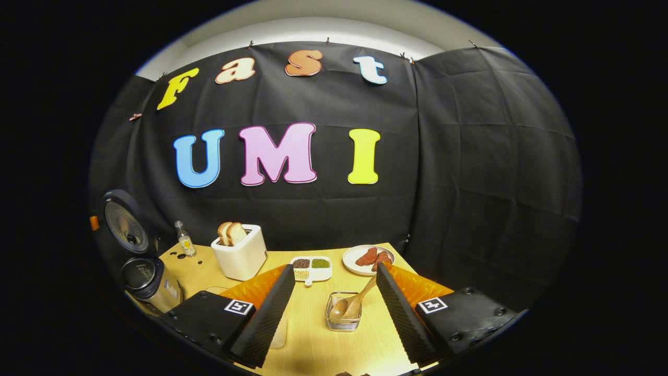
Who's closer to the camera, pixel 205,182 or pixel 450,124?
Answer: pixel 205,182
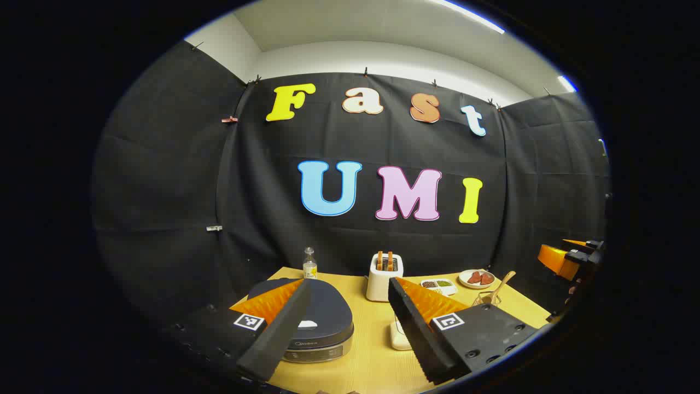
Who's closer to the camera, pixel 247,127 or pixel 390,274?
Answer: pixel 390,274
